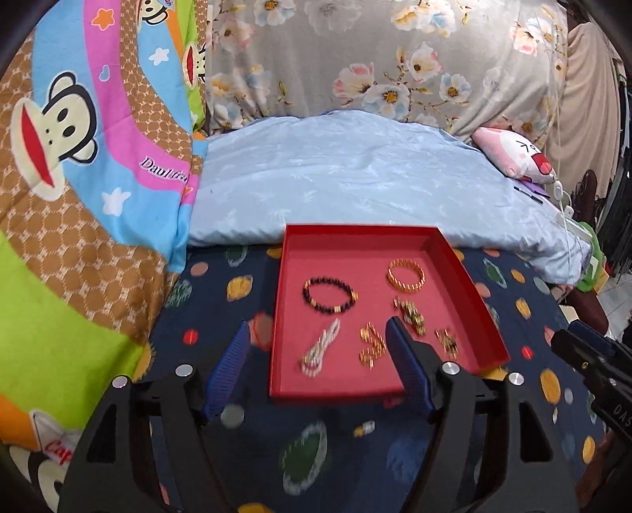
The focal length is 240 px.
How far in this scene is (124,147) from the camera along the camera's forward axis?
1.083 ft

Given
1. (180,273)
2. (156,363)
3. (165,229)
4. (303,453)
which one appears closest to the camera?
(303,453)

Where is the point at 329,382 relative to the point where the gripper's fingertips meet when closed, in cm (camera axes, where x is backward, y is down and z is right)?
(-9.2, 9.2, 1.3)

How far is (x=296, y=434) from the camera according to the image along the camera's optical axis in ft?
0.587

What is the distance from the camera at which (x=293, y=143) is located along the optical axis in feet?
2.346

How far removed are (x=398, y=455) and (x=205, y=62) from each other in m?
1.120

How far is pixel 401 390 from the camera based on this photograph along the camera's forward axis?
0.572 feet

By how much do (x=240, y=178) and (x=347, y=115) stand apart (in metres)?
0.695

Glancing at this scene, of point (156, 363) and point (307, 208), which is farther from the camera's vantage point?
point (307, 208)

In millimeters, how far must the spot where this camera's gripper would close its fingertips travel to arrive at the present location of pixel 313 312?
162

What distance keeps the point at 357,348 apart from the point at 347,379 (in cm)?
3.9

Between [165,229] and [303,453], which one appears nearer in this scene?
[303,453]

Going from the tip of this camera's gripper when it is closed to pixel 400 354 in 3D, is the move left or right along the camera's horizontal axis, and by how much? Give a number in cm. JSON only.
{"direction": "right", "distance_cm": 3.6}

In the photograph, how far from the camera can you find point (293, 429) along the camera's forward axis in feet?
0.598

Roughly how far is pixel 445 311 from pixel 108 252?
1.564 feet

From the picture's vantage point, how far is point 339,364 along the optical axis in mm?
237

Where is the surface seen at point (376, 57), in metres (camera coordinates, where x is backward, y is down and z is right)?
(-0.725, -0.817, 0.247)

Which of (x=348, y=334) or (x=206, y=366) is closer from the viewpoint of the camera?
(x=206, y=366)

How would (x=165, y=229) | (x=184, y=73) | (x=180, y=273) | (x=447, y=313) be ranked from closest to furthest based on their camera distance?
(x=447, y=313), (x=165, y=229), (x=180, y=273), (x=184, y=73)

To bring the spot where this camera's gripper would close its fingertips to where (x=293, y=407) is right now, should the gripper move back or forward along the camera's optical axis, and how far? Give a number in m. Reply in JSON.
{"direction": "forward", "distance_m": 0.069}

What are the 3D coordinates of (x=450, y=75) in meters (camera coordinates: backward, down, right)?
(-0.728, -0.804, 0.597)

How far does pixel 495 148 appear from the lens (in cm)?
76.8

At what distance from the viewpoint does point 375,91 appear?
85.7 centimetres

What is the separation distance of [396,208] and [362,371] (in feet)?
0.973

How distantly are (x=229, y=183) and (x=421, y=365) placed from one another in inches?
19.04

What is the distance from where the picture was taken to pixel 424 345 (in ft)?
0.286

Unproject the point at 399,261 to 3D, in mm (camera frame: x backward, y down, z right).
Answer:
(-355, 7, 127)
